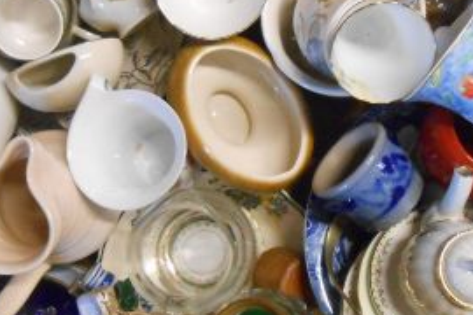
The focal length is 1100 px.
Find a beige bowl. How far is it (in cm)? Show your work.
Position in the image: (240, 114)
Endpoints: (190, 48), (291, 182)
Size in pixels = √((291 - 190)² + (182 - 48)²) = 168 px
True size ≈ 14.4 cm
Distance = focal length · true size / size in pixels = 1100 · 14.4 / 168 = 94.3 cm
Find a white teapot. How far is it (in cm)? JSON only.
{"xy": [456, 270], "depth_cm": 83.5}
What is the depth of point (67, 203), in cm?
86.8
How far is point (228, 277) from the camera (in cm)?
96.5
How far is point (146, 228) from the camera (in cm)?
97.5
